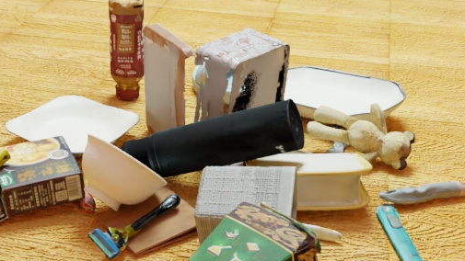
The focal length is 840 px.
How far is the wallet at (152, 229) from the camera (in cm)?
107.2
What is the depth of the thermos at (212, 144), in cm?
114.0
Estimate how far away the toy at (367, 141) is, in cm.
124.5
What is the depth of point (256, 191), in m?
0.970
